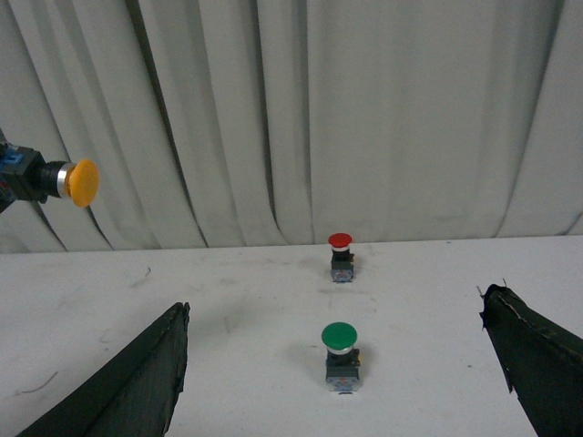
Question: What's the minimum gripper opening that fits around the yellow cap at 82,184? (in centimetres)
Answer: 3.1

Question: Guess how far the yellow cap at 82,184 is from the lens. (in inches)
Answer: 11.5

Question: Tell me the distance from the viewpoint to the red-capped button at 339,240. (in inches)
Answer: 22.7

